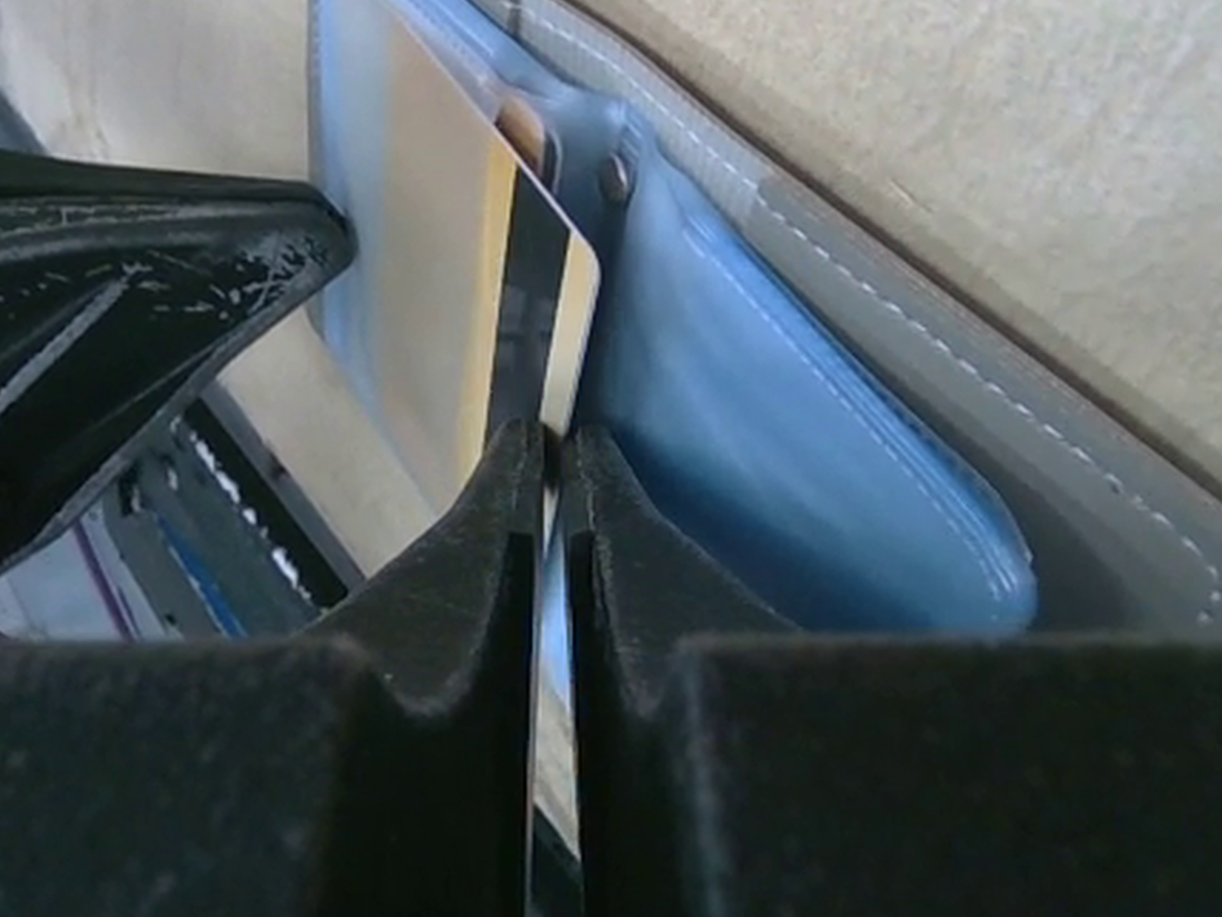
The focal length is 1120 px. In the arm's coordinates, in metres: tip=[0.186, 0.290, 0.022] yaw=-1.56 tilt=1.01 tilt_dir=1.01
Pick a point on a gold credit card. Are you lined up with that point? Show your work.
Gold credit card: pixel (482, 286)
Going straight down, the gripper lands at: (629, 413)
Gap right in the picture ≈ -0.022 m
Gap up in the picture ≈ 0.015 m
Picture right, in the arm's axes = (cos(yaw), sin(yaw)) = (cos(-1.56), sin(-1.56)) = (0.011, -1.000)
Picture up, in the arm's axes = (-sin(yaw), cos(yaw)) = (1.000, 0.011)
Move = gap right * picture right + gap up * picture up = -0.022 * (0.011, -1.000) + 0.015 * (1.000, 0.011) = (0.015, 0.022) m
Target = tip + move = (0.186, 0.290) + (0.015, 0.022) = (0.201, 0.312) m
Distance to move = sqrt(0.015^2 + 0.022^2) = 0.027 m
Lined up (within 0.02 m)? 0.027 >= 0.02, so no
